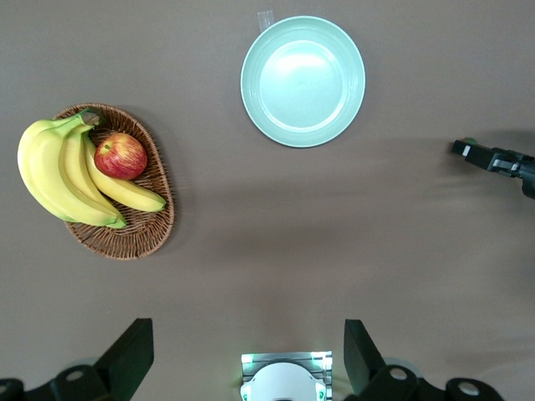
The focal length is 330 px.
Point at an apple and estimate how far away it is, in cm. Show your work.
Location: (119, 154)
Edge pixels: (104, 174), (137, 141)
Apparent span = √((137 - 104)² + (174 - 141)²) = 47 px
Physical span ≈ 7.3 cm
Depth = focal length × physical span / apparent span = 330 × 7.3 / 47 = 51.3 cm
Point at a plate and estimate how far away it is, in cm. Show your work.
Location: (303, 75)
Edge pixels: (241, 81), (364, 81)
Apparent span = 364 - 241 = 123 px
Physical span ≈ 19.7 cm
Depth = focal length × physical span / apparent span = 330 × 19.7 / 123 = 52.9 cm
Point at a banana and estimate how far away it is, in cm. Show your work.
Location: (45, 152)
Edge pixels: (49, 128), (79, 221)
Apparent span = √((79 - 49)² + (221 - 128)²) = 98 px
Physical span ≈ 14.3 cm
Depth = focal length × physical span / apparent span = 330 × 14.3 / 98 = 48.2 cm
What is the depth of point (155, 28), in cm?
51.2
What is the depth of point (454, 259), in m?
0.623
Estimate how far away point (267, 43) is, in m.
0.504
